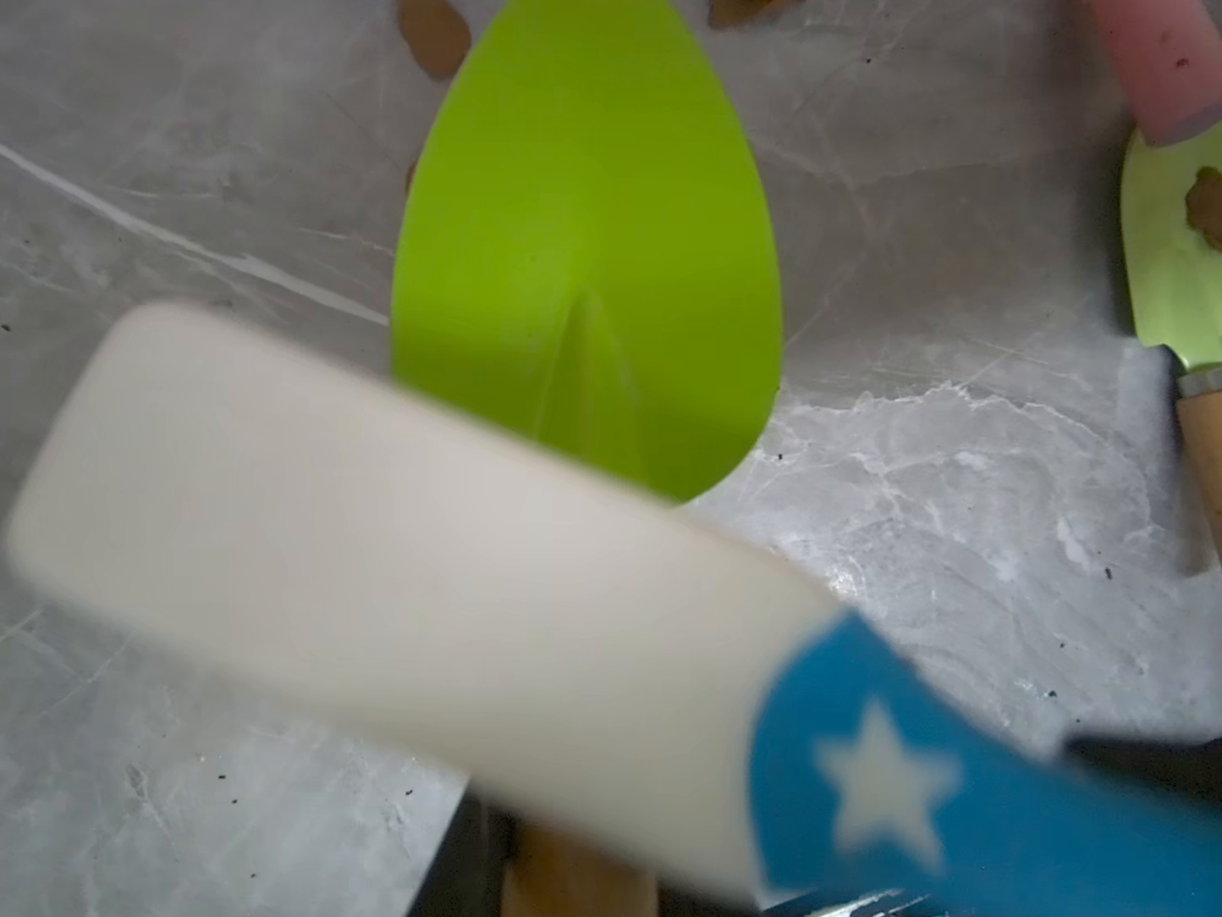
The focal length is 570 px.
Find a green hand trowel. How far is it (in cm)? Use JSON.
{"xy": [589, 314], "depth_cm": 10.4}
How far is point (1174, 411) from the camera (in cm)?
23.5
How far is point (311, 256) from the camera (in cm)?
19.0
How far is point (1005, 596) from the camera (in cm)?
22.9
